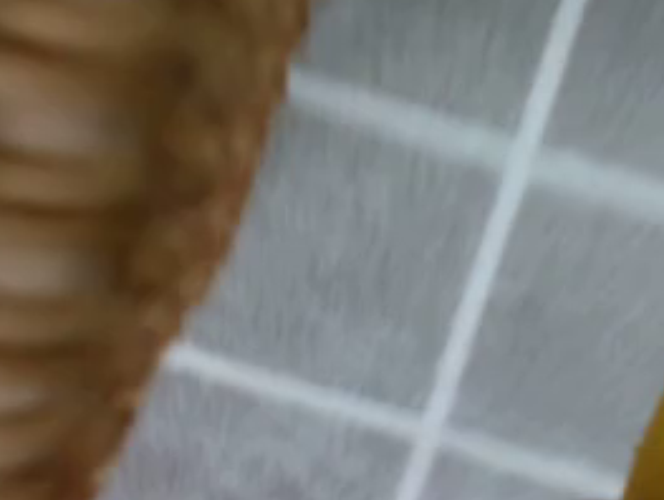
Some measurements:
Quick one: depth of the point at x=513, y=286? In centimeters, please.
21.1 centimeters
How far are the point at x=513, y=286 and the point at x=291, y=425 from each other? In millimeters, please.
38 millimeters
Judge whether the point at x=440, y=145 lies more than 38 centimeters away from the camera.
Nope
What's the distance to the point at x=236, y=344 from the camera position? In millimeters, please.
216 millimeters
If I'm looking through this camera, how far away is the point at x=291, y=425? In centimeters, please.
22.0 centimeters
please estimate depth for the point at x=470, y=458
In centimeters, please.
22.2 centimeters
